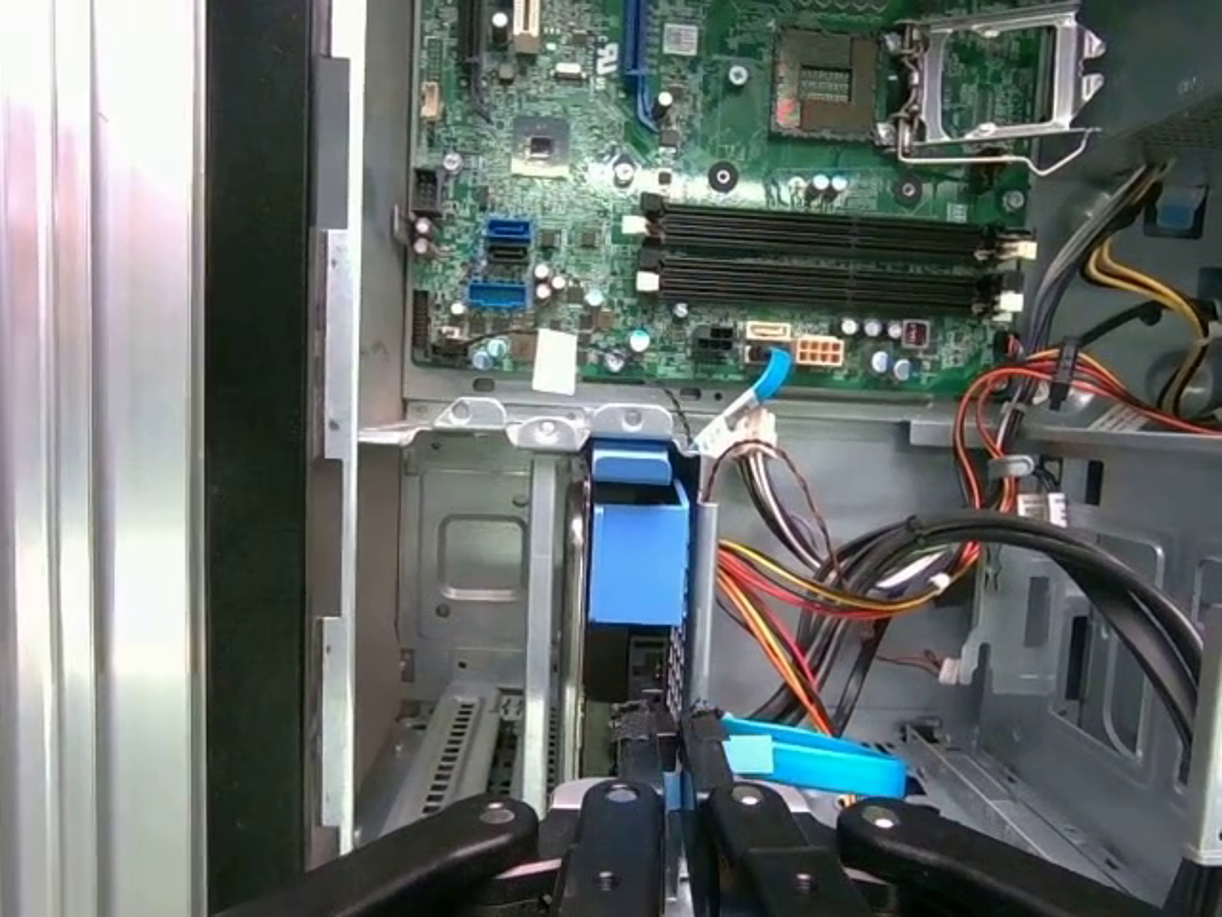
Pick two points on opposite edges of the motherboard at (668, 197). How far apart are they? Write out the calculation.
Actual size: about 24.6 cm
Edge pixels: (409, 197), (1026, 197)
Size in pixels = 1026 - 409 = 617 px
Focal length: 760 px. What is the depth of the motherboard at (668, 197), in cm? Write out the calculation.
Distance = focal length * actual size / size in pixels = 760 * 24.6 / 617 = 30.3 cm
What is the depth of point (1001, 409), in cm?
31.4
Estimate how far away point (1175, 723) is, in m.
0.203
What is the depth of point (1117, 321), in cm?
31.9
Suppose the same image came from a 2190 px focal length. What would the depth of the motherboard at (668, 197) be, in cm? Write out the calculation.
Distance = focal length * actual size / size in pixels = 2190 * 24.6 / 617 = 87.3 cm
